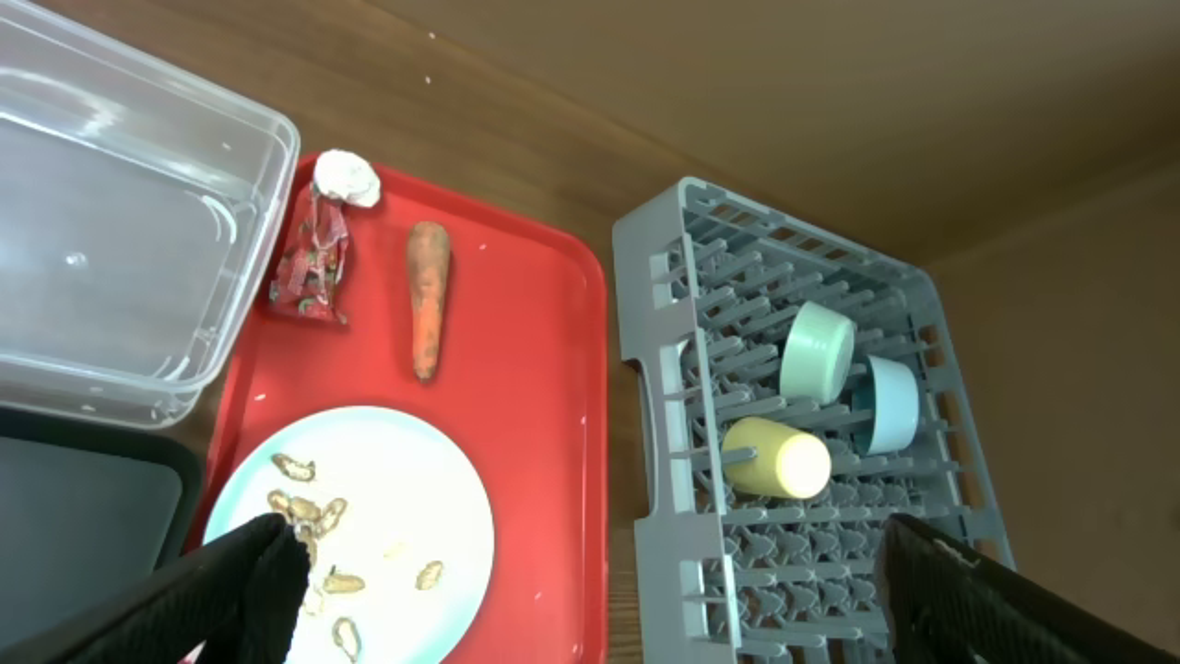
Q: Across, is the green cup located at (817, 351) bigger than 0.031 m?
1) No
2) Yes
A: 2
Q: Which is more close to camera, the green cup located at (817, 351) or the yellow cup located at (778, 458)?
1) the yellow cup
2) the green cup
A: 1
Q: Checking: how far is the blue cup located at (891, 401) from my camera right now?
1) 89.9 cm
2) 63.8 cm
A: 2
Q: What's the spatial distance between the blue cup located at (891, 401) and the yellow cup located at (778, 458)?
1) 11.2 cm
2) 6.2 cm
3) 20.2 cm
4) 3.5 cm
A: 3
